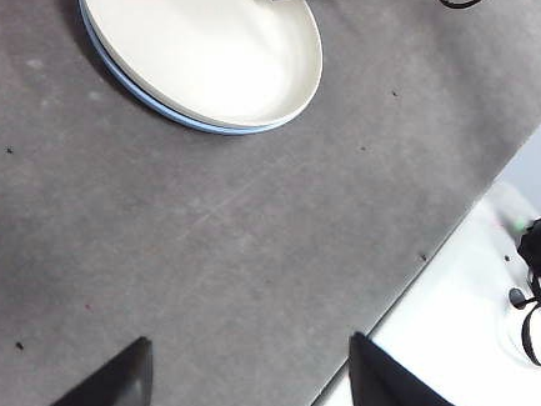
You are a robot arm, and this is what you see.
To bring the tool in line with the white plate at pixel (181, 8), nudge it left.
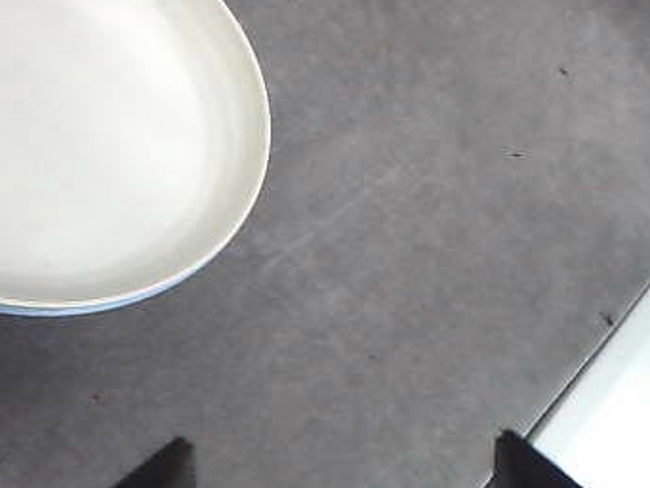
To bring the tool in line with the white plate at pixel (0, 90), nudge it left.
